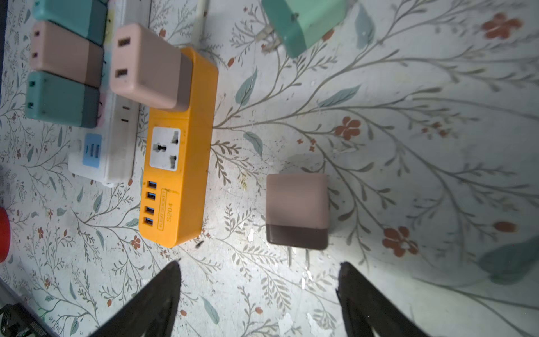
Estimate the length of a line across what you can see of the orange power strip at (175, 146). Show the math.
Physical span ~ 5.6 cm
Opposite edges: (147, 144), (210, 150)
Apparent span = sqrt((210 - 147)**2 + (150 - 144)**2) = 63 px
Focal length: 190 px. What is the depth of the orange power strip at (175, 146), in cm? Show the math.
Distance = focal length * physical span / apparent span = 190 * 5.6 / 63 = 16.9 cm
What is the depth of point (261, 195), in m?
0.161
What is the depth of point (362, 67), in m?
0.133
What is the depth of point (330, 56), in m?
0.142
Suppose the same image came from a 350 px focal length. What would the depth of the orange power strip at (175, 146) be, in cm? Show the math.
Distance = focal length * physical span / apparent span = 350 * 5.6 / 63 = 31.1 cm
